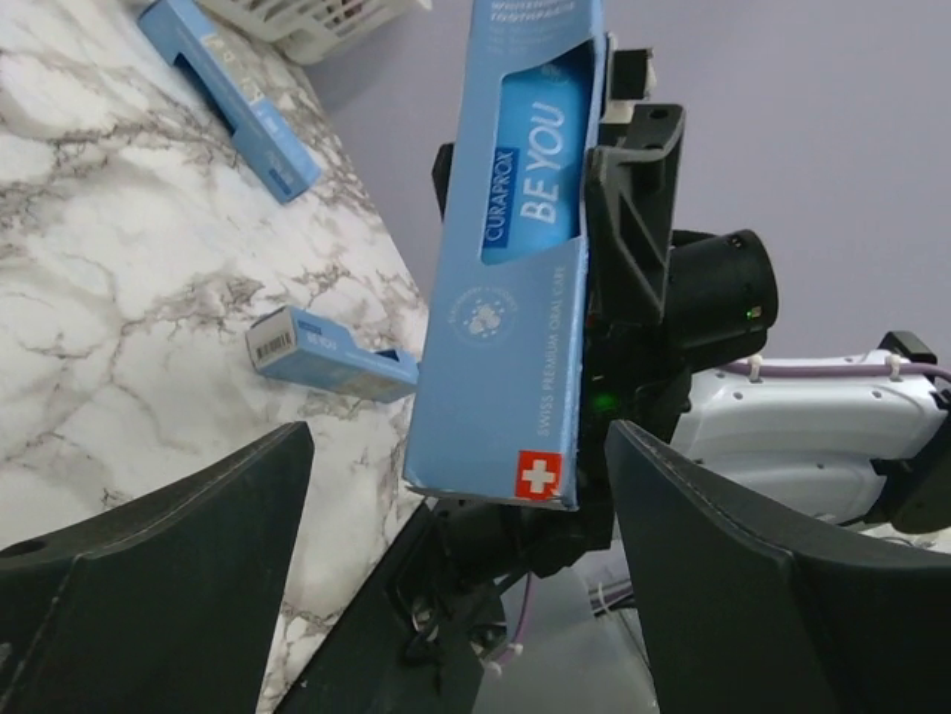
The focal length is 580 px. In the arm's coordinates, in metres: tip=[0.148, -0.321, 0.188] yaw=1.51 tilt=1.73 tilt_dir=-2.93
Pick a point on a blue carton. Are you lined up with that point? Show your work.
Blue carton: at (494, 432)
Going straight down, the gripper lands at: (23, 644)
Gap right in the image ≈ -0.008 m (as if seen from straight overhead; perspective puts the point's pixel right of the landing spot)
Gap up in the image ≈ -0.016 m (as if seen from straight overhead; perspective puts the point's pixel above the landing spot)
Image right, in the arm's axes = (cos(yaw), sin(yaw)) = (cos(1.51), sin(1.51)) = (0.061, 0.998)
Image up, in the arm's axes = (-sin(yaw), cos(yaw)) = (-0.998, 0.061)
Move = gap right × image right + gap up × image up = -0.008 × (0.061, 0.998) + (-0.016) × (-0.998, 0.061) = (0.015, -0.009) m
Goal = tip + move = (0.148, -0.321) + (0.015, -0.009) = (0.163, -0.330) m
Length of the move = √(0.015² + (-0.009)²) = 0.017 m
Lined up (within 0.02 m)? 0.017 < 0.02, so yes
